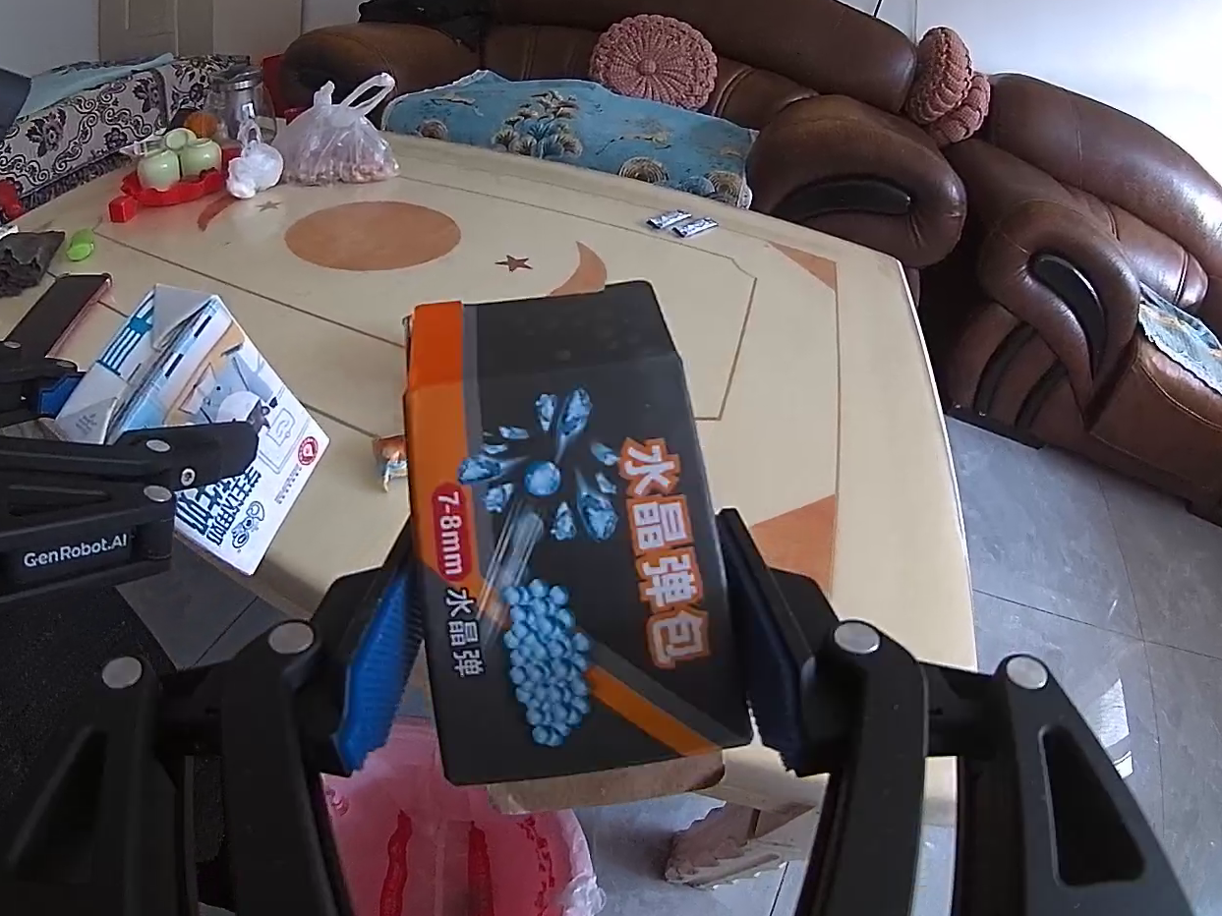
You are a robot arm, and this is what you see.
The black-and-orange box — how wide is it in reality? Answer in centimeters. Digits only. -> 5
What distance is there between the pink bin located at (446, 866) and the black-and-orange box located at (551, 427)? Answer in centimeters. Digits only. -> 67
